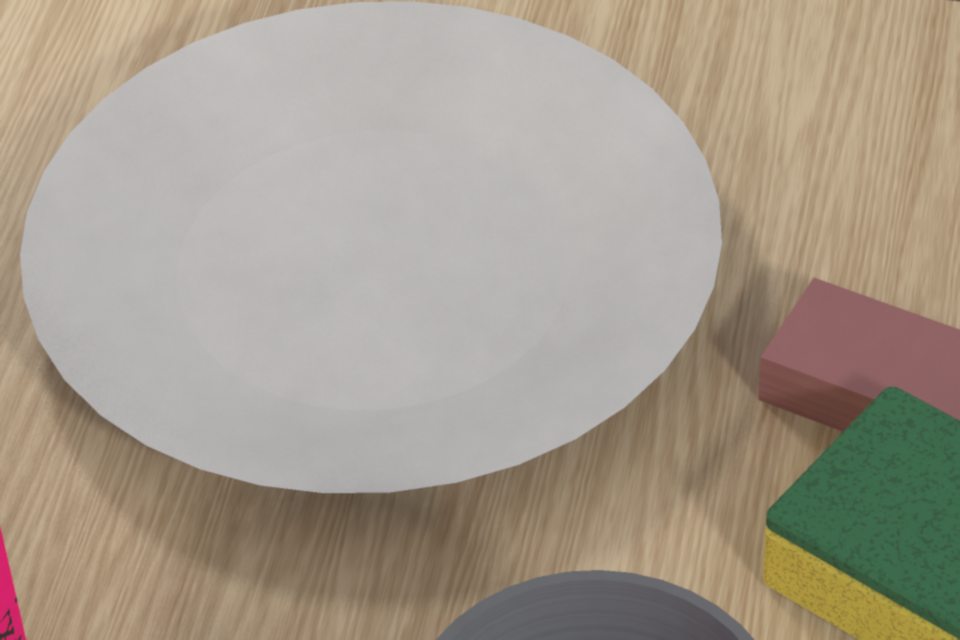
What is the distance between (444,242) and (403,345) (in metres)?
0.044

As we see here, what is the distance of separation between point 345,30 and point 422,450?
0.178m

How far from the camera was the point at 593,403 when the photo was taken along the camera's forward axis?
834 mm

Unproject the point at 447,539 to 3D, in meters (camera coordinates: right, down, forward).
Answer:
(-0.009, 0.060, 0.824)

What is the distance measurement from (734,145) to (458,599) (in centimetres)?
19.7

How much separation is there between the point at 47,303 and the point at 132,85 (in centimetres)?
9.4

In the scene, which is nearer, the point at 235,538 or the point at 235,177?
the point at 235,538

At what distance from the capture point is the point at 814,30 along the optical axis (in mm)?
967

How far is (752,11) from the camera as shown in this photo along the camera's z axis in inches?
38.38

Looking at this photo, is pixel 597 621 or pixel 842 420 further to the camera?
pixel 842 420

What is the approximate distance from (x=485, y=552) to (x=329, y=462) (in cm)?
5.0

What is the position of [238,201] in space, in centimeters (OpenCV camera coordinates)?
(-7.4, -3.6, 91.5)

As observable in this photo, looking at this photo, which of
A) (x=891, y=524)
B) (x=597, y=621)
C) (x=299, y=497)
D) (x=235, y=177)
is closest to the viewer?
(x=597, y=621)

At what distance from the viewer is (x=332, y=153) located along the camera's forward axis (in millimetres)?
928

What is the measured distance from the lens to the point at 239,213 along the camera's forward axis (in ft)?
2.988

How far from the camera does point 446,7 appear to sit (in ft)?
3.121

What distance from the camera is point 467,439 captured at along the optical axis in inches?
32.72

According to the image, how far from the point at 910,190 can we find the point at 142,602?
271 mm

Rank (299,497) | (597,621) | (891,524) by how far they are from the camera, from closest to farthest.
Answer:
(597,621) → (891,524) → (299,497)

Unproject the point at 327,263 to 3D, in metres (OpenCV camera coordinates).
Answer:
(-0.046, -0.017, 0.895)

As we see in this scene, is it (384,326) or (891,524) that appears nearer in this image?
(891,524)

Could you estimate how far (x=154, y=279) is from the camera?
34.99 inches

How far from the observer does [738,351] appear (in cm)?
87.0
